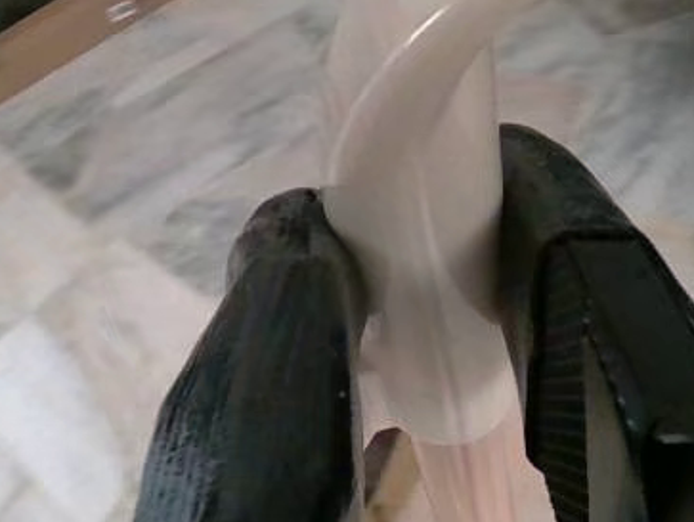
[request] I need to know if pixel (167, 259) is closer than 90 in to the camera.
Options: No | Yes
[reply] Yes
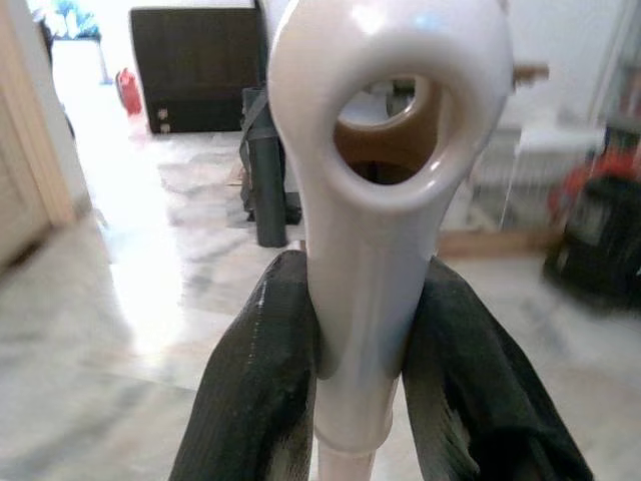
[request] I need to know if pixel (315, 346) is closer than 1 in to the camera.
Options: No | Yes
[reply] No
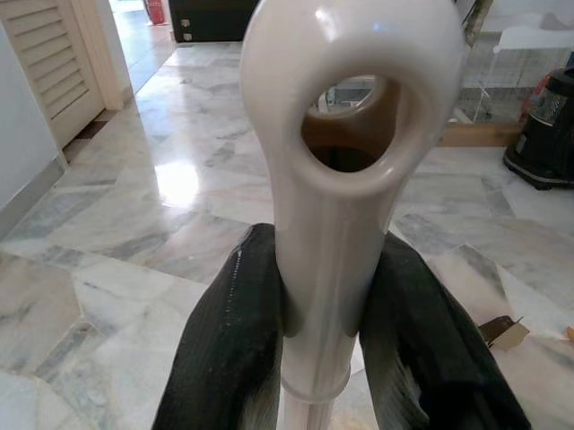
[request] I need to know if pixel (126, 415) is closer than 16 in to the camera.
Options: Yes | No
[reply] No
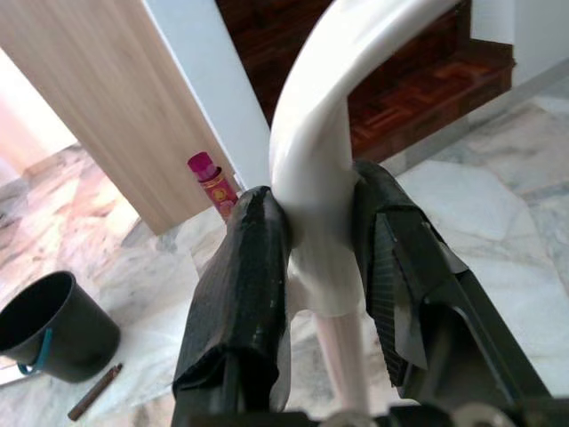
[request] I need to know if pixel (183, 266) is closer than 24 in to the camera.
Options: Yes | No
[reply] No
